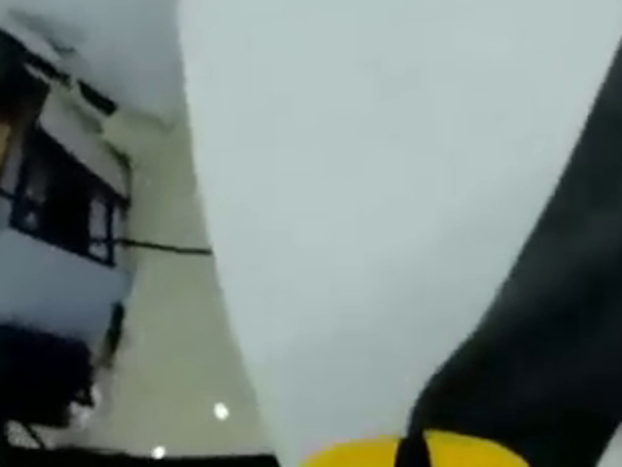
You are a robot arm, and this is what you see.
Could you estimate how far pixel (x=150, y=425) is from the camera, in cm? Roughly 157.3 centimeters from the viewpoint.
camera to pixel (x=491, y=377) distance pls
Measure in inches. About 5.0 inches from the camera.
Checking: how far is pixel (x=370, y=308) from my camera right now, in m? It's 0.196 meters away.
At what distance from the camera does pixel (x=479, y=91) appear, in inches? Its depth is about 7.9 inches.
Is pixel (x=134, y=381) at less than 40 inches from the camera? no
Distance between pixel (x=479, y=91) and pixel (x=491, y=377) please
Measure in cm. Around 14.4 centimeters.
